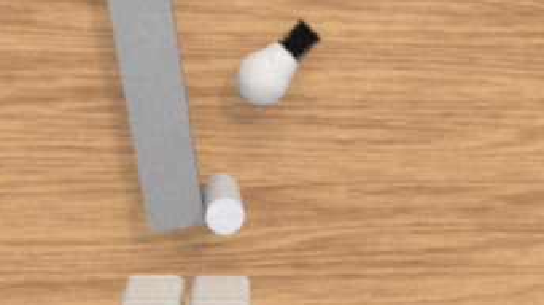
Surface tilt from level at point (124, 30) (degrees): 0
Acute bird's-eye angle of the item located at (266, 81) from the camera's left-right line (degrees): 45
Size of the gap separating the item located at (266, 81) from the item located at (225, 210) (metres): 0.04
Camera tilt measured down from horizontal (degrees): 72
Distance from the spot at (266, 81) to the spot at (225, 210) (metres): 0.05
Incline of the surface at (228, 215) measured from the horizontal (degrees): 0
